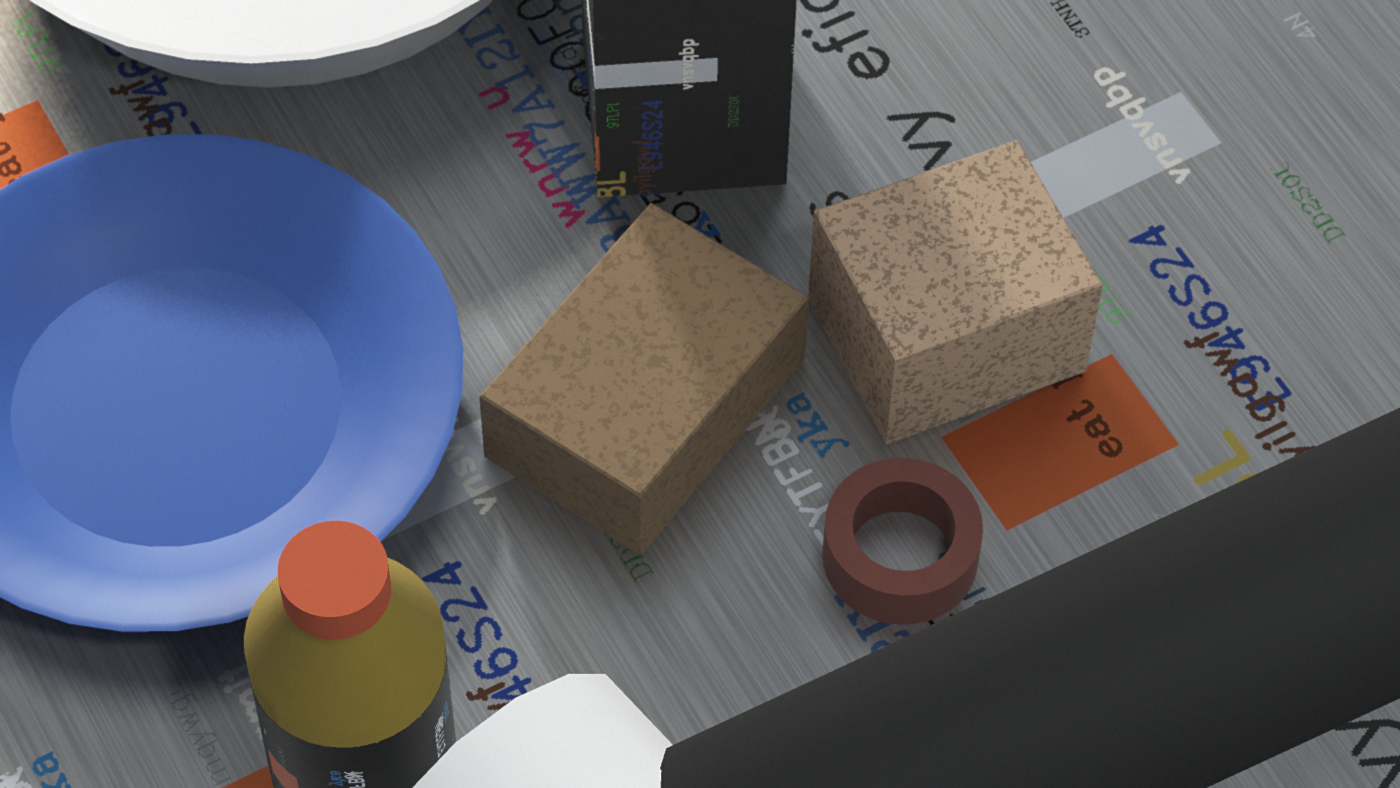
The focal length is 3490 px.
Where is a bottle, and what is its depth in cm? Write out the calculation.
Pixel: (348, 665)
Edge pixels: (248, 667), (445, 645)
Size in the image = √((445 - 248)² + (667 - 645)²) = 198 px
True size ≈ 5.5 cm
Depth = focal length × true size / size in the image = 3490 × 5.5 / 198 = 96.9 cm
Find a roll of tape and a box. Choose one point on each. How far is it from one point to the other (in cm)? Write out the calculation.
Roll of tape: at (912, 496), depth ≈ 109.8 cm
Box: at (952, 291), depth ≈ 108.9 cm
Offset in the image plane ≈ 6.5 cm
Depth offset = 109.8 - 108.9 = 0.9 cm
Distance = √(offset in the image plane² + depth offset²) = √(6.5² + 0.9²) = 6.6 cm
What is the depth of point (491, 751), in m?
0.699
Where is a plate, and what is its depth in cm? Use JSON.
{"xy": [206, 374], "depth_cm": 112.7}
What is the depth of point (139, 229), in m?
1.150
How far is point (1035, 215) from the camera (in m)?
1.105
